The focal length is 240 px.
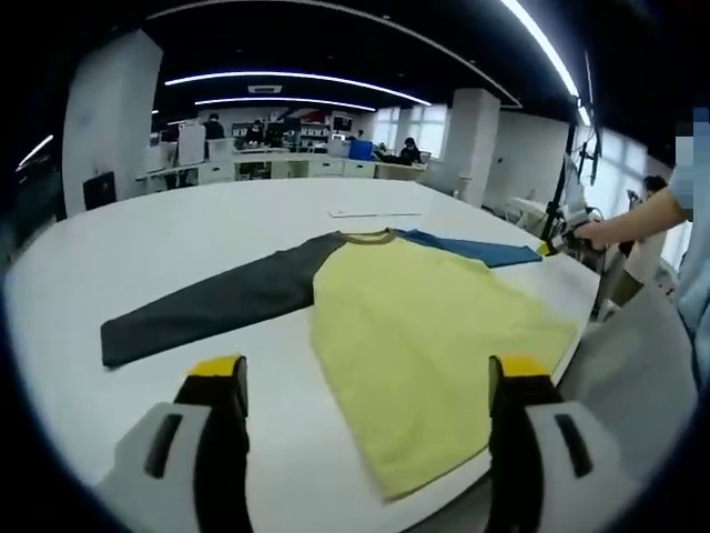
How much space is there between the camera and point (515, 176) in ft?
12.822

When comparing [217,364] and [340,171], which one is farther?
[340,171]

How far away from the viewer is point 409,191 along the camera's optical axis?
105.6 centimetres

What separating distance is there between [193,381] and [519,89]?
512.5cm

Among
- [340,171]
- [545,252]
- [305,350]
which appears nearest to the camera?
[305,350]

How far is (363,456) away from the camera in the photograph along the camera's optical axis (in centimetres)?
13.0

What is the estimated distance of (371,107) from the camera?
19.275ft

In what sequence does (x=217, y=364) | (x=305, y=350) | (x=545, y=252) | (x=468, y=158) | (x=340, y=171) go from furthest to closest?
(x=468, y=158)
(x=340, y=171)
(x=545, y=252)
(x=305, y=350)
(x=217, y=364)

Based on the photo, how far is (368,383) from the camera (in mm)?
195

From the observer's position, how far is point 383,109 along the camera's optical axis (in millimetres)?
5916

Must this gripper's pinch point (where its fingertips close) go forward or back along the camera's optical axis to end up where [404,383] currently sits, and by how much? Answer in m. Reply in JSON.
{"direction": "forward", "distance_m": 0.073}

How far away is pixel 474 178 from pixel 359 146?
252.0cm

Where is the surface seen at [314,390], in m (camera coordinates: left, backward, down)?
(0.045, -0.183, 0.114)

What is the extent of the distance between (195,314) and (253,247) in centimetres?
19.9

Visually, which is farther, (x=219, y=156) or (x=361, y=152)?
(x=361, y=152)

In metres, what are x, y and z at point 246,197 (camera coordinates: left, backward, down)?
(0.409, -0.713, -0.223)

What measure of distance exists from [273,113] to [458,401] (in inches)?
279.82

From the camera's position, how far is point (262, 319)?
0.251 meters

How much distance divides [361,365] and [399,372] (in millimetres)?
39

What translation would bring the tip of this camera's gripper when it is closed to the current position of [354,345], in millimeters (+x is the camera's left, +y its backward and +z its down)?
(9, -111, 38)

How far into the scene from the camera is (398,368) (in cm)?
21.4

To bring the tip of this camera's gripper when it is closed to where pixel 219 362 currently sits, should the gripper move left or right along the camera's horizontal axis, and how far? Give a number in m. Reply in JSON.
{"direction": "left", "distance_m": 0.065}

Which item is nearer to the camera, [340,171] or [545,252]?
[545,252]

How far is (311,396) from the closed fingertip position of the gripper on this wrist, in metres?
0.095

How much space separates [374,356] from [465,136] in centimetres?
465.2

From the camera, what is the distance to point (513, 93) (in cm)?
299.8

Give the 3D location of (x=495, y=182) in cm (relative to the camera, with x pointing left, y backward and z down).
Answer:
(-283.2, -433.7, -172.3)
